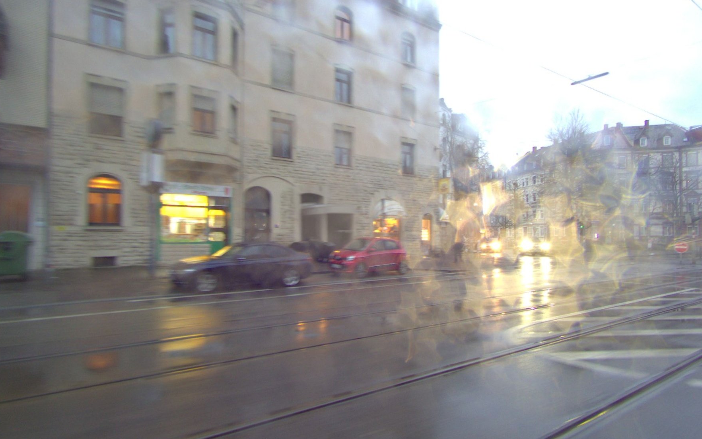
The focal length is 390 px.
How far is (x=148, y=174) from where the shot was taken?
1251 centimetres

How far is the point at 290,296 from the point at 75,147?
404 inches

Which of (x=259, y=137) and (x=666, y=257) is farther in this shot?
(x=666, y=257)

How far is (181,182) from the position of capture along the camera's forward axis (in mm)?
17223

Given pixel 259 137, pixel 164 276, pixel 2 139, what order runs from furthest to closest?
1. pixel 259 137
2. pixel 2 139
3. pixel 164 276

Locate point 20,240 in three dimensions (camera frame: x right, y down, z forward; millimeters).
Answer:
(-9705, 613, 11575)

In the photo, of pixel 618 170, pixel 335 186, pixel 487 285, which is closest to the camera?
pixel 487 285

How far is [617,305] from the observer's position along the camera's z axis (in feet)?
25.6

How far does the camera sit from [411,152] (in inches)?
1014

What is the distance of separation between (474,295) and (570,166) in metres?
35.1

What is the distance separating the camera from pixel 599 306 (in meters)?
7.81

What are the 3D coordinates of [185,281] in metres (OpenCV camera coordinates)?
(-4.77, 1.73, 11.26)

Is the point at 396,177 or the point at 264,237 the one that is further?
the point at 396,177

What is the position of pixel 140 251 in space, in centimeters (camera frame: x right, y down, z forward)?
(-877, 130, 1637)

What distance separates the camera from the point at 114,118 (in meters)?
16.2

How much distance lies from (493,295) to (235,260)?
24.7 feet

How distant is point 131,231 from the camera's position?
16289 millimetres

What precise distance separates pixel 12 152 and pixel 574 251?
36715 millimetres

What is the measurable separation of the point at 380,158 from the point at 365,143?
1.28m

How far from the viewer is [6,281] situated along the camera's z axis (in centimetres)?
1128

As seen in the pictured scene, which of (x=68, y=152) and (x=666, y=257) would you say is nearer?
(x=68, y=152)

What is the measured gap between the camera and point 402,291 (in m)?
10.5

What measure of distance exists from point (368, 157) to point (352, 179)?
5.83ft
